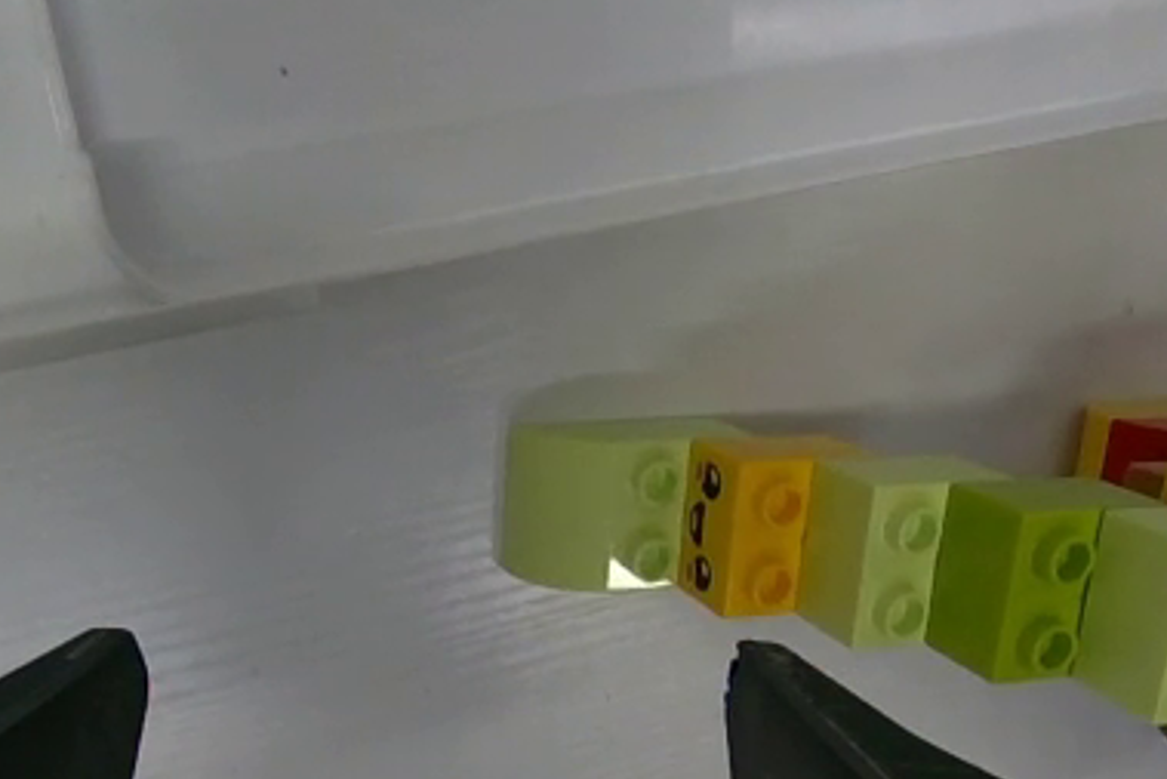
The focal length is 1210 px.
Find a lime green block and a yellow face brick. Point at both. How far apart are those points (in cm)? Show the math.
Lime green block: at (876, 503), depth ≈ 21.4 cm
Yellow face brick: at (746, 515), depth ≈ 22.7 cm
Offset across the image ≈ 2.0 cm
Depth offset = 22.7 − 21.4 = 1.3 cm
Distance = √(offset across the image² + depth offset²) = √(2.0² + 1.3²) = 2.4 cm
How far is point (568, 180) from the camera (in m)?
0.233
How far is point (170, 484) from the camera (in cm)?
22.6
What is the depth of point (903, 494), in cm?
21.4
